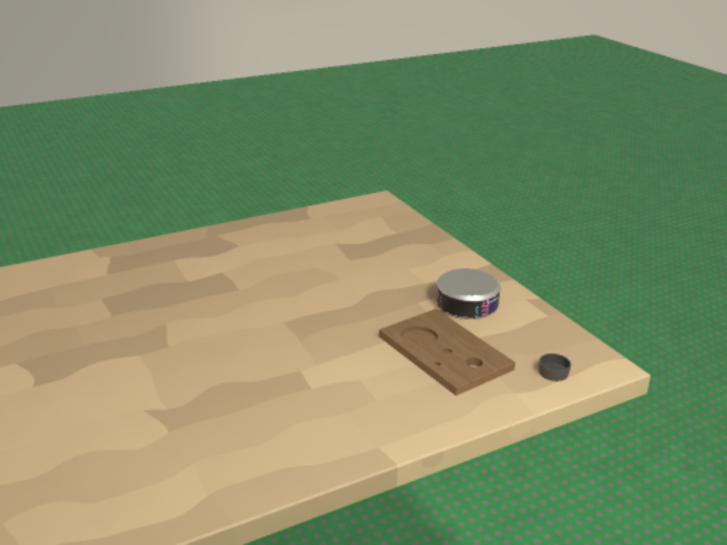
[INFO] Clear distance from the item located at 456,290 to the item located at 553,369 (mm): 119 millimeters
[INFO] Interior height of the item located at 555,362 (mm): 12 millimeters
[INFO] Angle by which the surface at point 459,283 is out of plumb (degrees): 90 degrees
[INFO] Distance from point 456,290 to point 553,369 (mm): 182 millimeters
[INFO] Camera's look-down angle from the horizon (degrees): 28 degrees
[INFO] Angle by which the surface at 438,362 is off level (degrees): 2 degrees
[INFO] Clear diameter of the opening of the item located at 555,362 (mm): 33 millimeters
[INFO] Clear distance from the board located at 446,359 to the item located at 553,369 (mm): 27 millimeters
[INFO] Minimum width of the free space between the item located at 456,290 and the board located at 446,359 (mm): 12 millimeters
